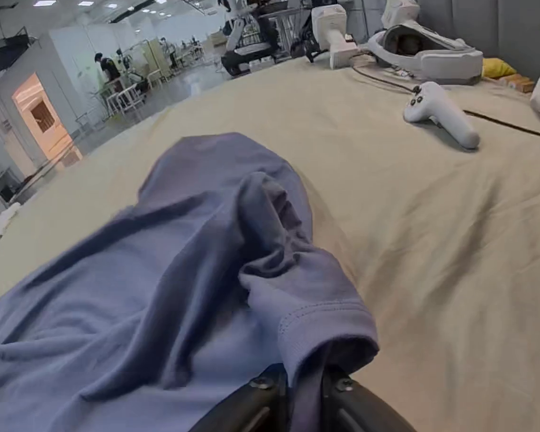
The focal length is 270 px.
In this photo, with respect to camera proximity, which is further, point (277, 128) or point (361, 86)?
point (361, 86)

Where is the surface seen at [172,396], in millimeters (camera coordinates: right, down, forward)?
(-63, 105, 132)

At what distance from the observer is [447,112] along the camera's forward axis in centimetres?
25.8

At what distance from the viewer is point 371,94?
1.355 feet

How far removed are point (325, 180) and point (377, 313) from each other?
14.9cm

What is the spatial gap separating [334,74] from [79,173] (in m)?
0.756

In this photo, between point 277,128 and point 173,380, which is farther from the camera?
point 277,128

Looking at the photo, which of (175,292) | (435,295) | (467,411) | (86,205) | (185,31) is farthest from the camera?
(185,31)

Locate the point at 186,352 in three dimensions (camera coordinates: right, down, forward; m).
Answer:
(-0.056, 0.084, 0.151)

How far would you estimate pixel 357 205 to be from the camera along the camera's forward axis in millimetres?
225

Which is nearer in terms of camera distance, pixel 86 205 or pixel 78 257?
pixel 78 257

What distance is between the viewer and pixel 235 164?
0.294m

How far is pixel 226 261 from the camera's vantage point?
0.556 feet

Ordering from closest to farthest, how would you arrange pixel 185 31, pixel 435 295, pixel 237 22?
pixel 435 295 < pixel 237 22 < pixel 185 31

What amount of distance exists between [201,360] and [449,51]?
0.575m

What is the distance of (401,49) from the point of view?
0.540m

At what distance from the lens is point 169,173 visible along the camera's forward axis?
32.4 centimetres

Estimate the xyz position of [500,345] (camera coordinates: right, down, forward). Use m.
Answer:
(0.134, 0.073, 0.104)

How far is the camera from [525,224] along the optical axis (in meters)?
0.153

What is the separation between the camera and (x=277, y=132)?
38.5 cm

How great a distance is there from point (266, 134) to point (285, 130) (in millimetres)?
28

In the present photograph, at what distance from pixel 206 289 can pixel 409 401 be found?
0.453 feet

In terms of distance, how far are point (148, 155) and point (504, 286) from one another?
0.584 meters
